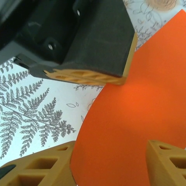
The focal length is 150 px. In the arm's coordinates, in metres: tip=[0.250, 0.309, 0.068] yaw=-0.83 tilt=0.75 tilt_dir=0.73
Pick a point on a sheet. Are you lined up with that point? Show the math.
Sheet: pixel (162, 89)
Where the gripper would land, going straight down: (113, 146)
Error right in the image ≈ 0.049 m
Error up in the image ≈ 0.050 m
Image right, in the arm's axes = (cos(yaw), sin(yaw)) = (cos(-0.83), sin(-0.83)) = (0.675, -0.738)
Image up, in the arm's axes = (-sin(yaw), cos(yaw)) = (0.738, 0.675)
Move = error right × image right + error up × image up = 0.049 × (0.675, -0.738) + 0.050 × (0.738, 0.675) = (0.070, -0.002) m
Goal = tip + move = (0.250, 0.309) + (0.070, -0.002) = (0.320, 0.307) m
Length of the move = √(0.070² + (-0.002)²) = 0.070 m
Lined up (within 0.02 m)? 0.070 ≥ 0.02, so no
